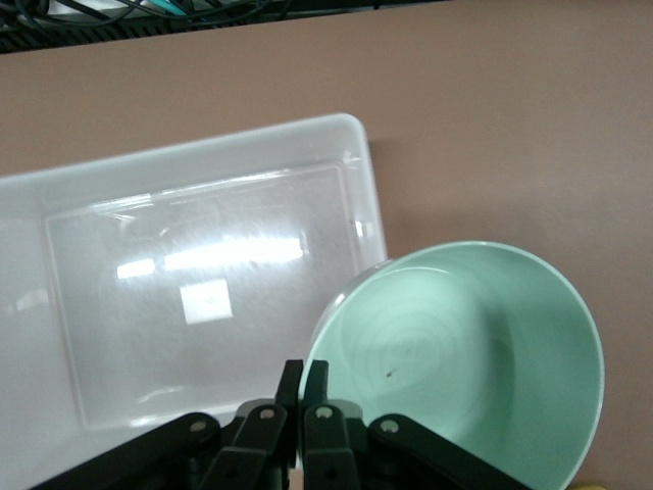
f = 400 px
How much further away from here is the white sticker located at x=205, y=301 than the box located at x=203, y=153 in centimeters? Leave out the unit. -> 8.0
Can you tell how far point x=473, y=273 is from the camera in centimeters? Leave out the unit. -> 17.9
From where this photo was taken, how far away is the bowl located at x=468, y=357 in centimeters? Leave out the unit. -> 19.2
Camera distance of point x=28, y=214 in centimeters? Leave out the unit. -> 35.5
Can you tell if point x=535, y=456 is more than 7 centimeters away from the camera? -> Yep
